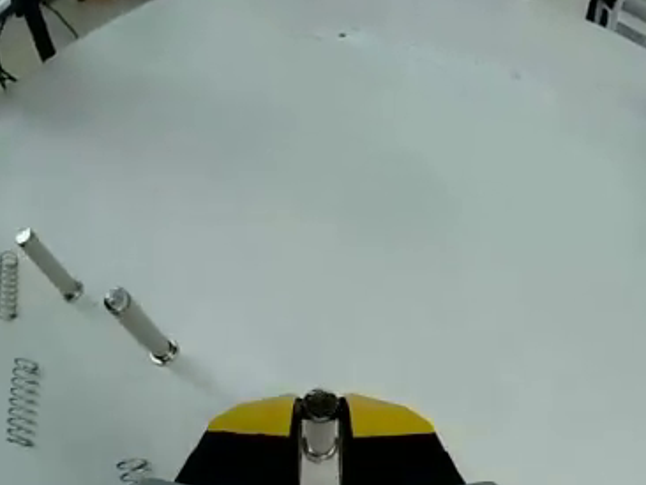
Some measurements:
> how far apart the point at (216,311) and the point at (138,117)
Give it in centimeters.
23.7cm
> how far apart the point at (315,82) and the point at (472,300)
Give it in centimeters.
26.1cm
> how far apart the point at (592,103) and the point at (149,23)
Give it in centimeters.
69.6cm
